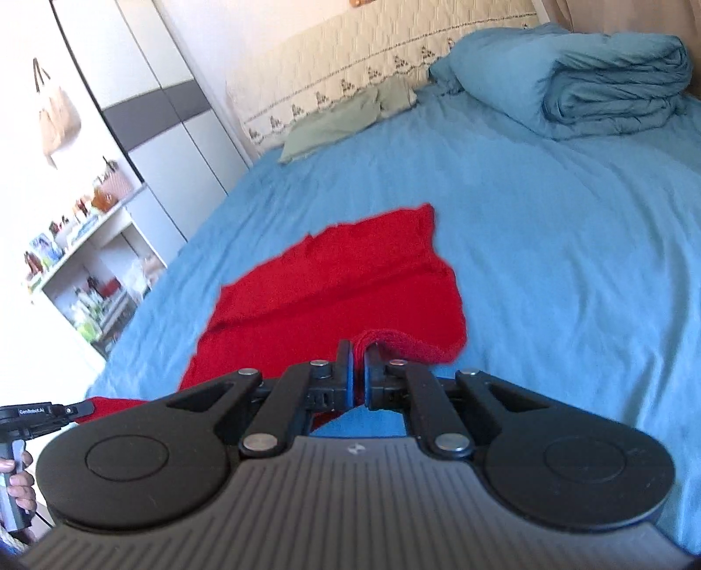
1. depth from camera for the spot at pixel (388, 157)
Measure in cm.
88.5 cm
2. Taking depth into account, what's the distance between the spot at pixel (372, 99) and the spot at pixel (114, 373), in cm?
135.1 cm
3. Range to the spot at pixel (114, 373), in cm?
61.8 cm
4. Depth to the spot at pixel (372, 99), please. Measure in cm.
124.0 cm
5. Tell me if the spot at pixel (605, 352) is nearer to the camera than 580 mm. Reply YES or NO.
YES
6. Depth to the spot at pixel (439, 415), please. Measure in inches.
2.6 in
